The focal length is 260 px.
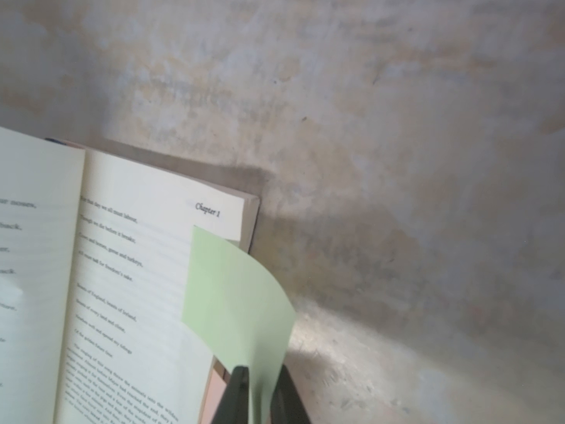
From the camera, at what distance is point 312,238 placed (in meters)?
0.117

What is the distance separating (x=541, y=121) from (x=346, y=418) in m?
0.131

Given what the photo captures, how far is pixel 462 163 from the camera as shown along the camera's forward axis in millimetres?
99

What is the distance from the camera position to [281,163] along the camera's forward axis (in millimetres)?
117

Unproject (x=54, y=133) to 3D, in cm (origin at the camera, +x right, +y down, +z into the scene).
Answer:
(-15.1, -4.8, 16.0)

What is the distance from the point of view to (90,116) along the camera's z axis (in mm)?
148

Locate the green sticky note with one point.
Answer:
(236,296)

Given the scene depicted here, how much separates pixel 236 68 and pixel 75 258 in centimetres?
14.4

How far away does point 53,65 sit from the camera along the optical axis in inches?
6.01

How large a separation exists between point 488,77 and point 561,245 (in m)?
0.057

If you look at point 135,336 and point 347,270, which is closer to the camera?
point 347,270

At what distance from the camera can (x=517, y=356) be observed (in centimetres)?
10.0

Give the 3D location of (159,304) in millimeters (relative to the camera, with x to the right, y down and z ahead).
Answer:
(-68, 48, 136)

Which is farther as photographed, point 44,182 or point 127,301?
point 127,301

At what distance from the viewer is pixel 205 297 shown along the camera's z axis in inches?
4.73

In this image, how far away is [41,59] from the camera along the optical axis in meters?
0.155

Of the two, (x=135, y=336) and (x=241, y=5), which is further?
(x=135, y=336)

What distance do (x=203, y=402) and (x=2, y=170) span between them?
14.6 cm
